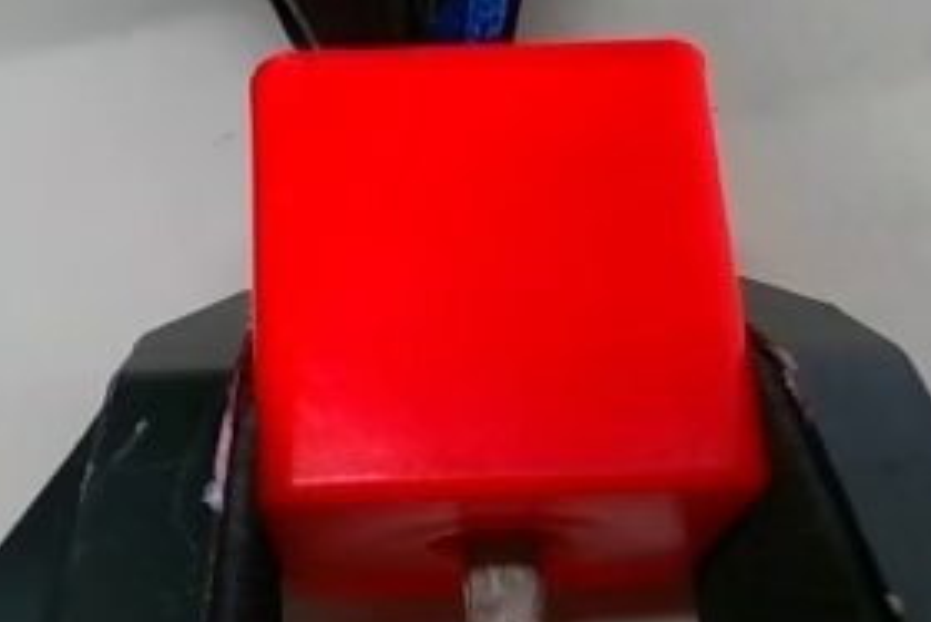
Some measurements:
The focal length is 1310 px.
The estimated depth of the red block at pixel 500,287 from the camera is 7.7cm.
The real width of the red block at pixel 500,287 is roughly 2.9cm.
